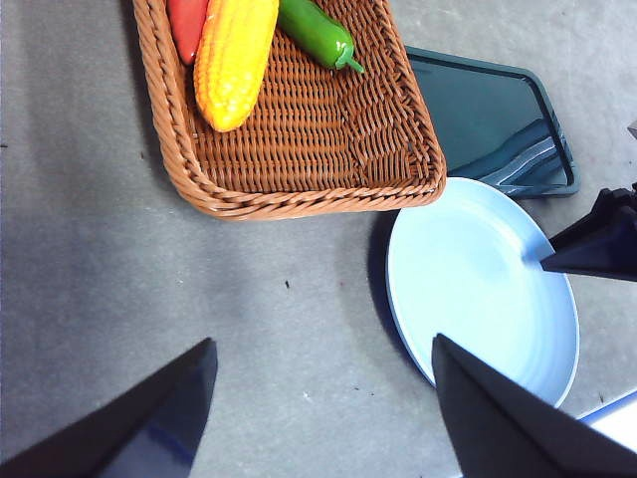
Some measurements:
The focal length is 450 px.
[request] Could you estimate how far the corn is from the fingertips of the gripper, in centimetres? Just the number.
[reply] 24.0
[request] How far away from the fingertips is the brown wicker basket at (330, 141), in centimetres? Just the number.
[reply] 26.3
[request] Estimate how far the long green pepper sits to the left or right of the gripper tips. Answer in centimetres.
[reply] 0.6 left
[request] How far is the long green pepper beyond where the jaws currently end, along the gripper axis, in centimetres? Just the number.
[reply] 28.1
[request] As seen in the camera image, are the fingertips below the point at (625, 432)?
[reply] no
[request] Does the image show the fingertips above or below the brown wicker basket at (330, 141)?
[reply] below
